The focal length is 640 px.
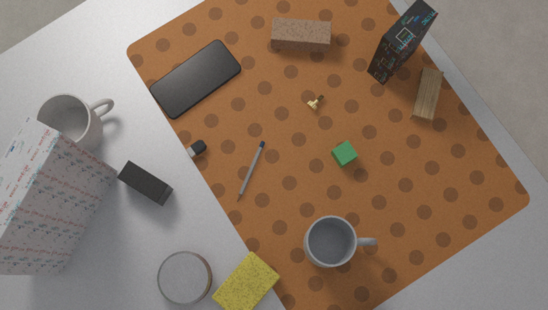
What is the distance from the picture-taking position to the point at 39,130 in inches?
31.08

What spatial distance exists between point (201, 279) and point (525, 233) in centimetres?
53.4

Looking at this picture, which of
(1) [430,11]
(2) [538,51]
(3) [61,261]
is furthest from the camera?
(2) [538,51]

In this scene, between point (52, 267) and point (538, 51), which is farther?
point (538, 51)

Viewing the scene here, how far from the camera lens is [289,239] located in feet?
3.438

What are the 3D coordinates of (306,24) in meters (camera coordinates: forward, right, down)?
(1.072, 0.055, -0.219)

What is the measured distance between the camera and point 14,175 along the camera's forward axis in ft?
2.554

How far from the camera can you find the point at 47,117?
3.445 feet

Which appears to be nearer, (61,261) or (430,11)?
(430,11)

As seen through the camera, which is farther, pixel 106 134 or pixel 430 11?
pixel 106 134

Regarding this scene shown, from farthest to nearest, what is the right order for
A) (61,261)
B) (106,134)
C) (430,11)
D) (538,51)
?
(538,51) → (106,134) → (61,261) → (430,11)

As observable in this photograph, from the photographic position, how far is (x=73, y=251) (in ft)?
3.428

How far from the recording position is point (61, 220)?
92.6cm

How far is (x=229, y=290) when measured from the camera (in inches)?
39.18

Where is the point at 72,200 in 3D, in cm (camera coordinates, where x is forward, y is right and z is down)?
(93.1, -29.5, 6.7)

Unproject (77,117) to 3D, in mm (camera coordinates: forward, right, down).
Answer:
(1084, -334, -63)

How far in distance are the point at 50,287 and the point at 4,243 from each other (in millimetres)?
277

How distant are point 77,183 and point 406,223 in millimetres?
525

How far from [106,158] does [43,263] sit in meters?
0.212

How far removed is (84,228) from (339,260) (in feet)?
1.380

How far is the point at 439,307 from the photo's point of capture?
40.44 inches

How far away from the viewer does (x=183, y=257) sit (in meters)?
1.008

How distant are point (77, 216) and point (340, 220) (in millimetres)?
405
